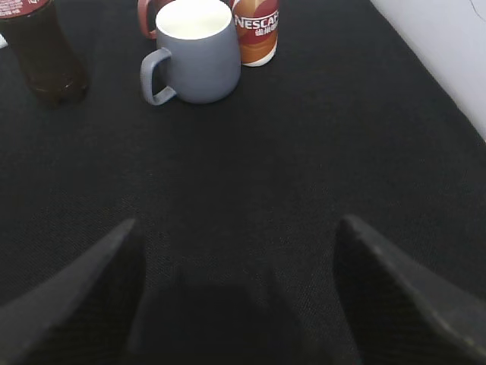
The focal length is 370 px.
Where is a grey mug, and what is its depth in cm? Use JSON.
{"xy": [196, 53], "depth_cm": 32.0}
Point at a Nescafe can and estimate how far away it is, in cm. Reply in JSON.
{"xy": [256, 31], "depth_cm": 36.4}
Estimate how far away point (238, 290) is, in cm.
25.5
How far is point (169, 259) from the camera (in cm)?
27.1
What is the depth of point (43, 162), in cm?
32.7
